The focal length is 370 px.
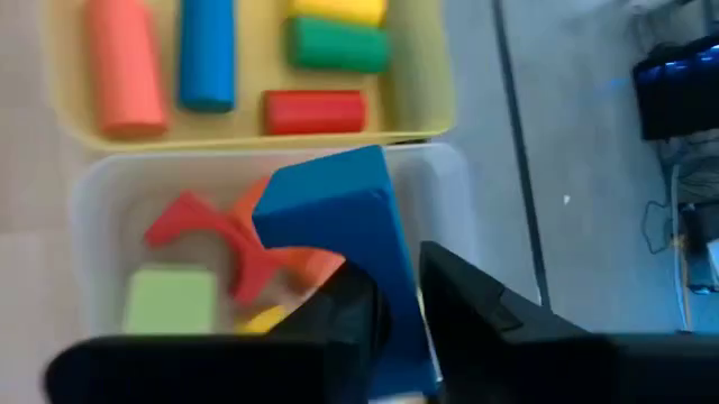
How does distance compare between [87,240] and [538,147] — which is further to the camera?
[538,147]

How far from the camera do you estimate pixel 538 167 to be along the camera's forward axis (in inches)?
67.77

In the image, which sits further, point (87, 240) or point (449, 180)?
point (449, 180)

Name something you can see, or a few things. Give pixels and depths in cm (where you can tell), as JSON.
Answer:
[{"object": "big blue block", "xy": [336, 225], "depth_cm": 7.7}, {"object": "clear bin", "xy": [97, 192]}]

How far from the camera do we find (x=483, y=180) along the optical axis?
155.1cm

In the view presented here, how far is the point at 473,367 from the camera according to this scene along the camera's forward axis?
7.0 cm

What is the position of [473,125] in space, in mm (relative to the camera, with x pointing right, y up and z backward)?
(483, 334, -1550)

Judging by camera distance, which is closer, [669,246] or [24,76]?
[24,76]

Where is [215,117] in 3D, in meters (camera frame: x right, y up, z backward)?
(-0.083, 0.050, -0.211)

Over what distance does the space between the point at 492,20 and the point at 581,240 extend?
3.783 ft

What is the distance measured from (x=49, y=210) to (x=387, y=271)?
181mm

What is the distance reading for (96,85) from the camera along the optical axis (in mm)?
178

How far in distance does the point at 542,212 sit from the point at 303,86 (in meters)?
1.719

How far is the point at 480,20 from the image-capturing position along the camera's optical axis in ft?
5.354

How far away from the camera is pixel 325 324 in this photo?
61 mm

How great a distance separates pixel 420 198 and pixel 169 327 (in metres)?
0.151

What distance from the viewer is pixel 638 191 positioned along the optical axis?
6.970ft

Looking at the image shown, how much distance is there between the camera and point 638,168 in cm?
214.7
